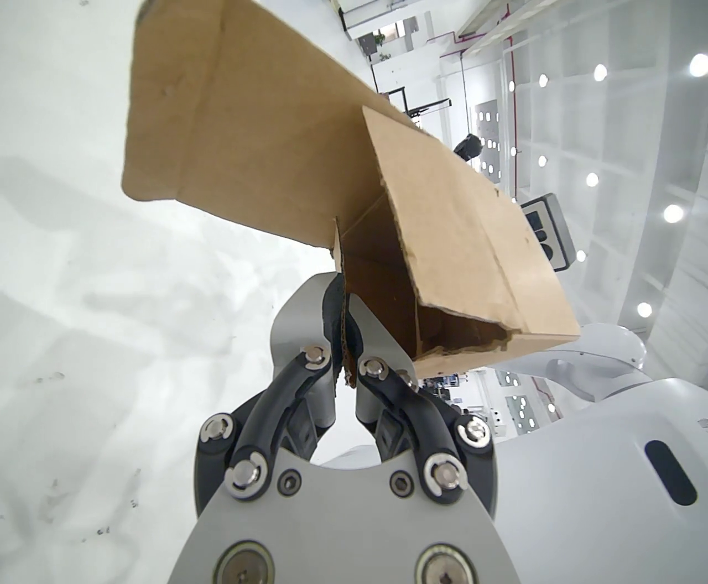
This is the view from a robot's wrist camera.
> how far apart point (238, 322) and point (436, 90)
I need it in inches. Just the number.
299.5
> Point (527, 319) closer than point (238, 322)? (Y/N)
Y.
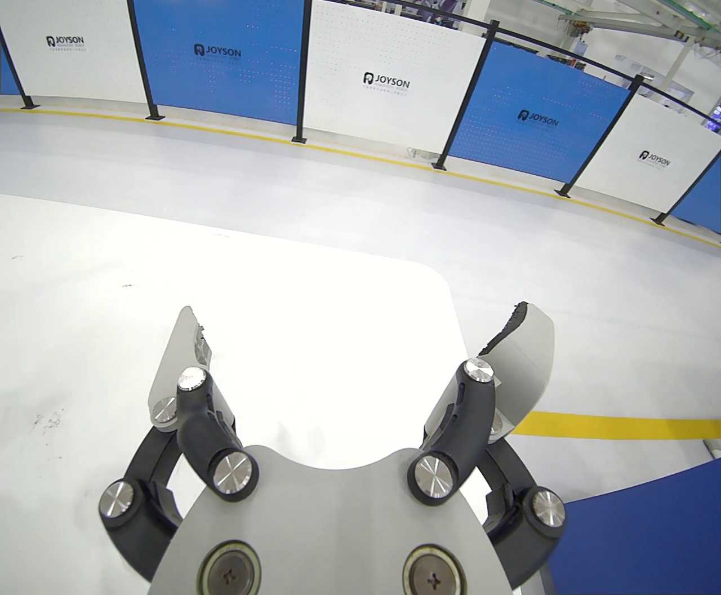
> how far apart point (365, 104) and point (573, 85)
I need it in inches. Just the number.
71.1
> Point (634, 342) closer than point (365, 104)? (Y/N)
Y.
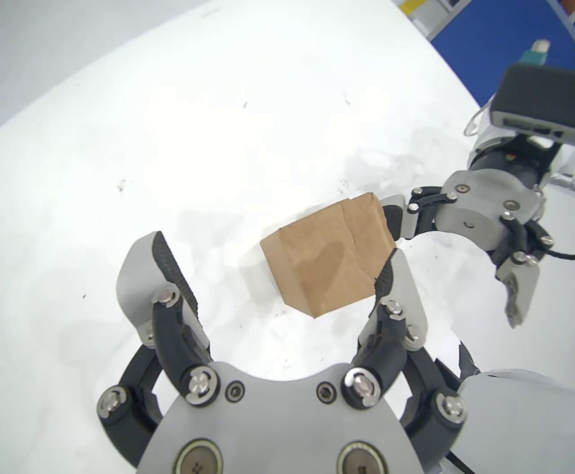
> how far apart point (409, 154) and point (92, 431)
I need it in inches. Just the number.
20.8
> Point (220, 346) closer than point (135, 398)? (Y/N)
N.
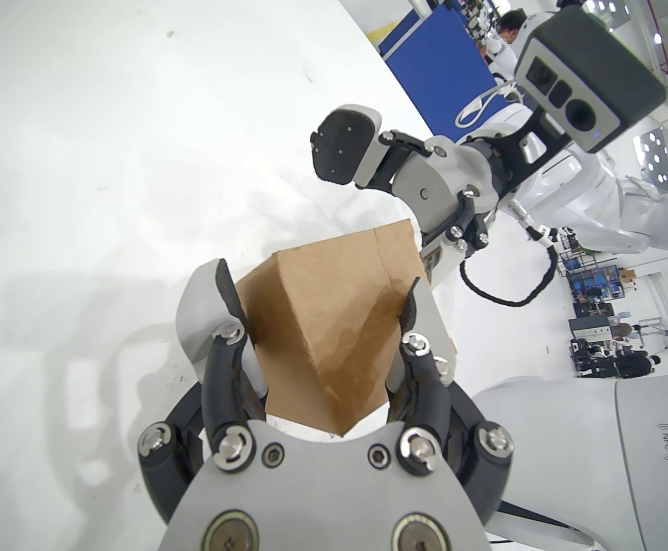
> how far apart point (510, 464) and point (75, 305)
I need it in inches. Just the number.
7.2
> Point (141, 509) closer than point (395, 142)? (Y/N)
Y.
